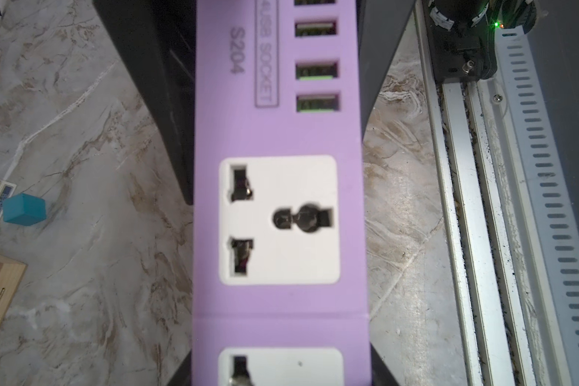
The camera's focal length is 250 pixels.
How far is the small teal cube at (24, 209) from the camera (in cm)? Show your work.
Real size ≈ 4.0 cm
Edges: (24, 193), (24, 225)
Apparent size = 225 - 193 = 32 px
Distance from the camera = focal length × real size / apparent size = 250 × 4.0 / 32 = 31.2 cm
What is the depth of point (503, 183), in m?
0.288
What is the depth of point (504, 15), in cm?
33.9
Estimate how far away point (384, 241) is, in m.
0.288
